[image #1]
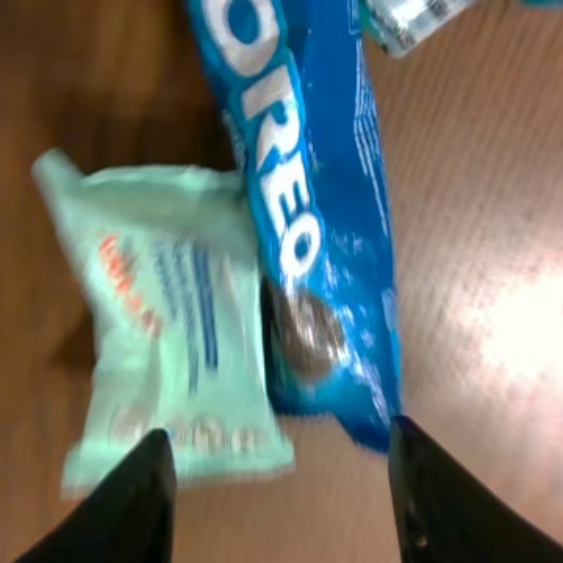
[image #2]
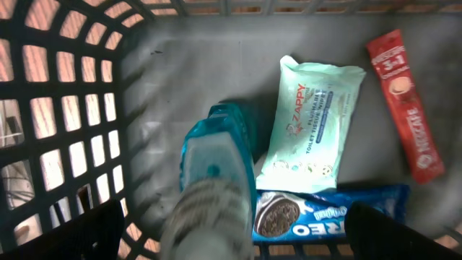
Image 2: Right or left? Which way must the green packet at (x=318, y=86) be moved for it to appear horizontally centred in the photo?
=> left
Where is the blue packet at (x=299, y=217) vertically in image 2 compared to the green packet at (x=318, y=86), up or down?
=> down
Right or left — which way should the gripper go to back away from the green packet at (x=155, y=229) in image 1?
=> right
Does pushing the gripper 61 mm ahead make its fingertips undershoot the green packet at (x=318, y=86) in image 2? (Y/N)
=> Y
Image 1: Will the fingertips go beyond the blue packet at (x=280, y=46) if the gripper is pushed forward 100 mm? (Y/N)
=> Y
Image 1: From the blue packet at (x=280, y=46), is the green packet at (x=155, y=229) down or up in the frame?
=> down
